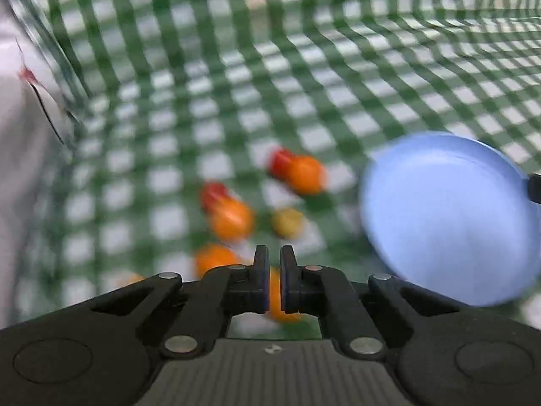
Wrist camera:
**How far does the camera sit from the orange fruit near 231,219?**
27.5 cm or so.

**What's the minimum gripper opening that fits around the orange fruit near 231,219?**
4.0 cm

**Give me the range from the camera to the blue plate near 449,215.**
I'd estimate 27.9 cm.

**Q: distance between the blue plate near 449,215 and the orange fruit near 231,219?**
Just about 21.3 cm.

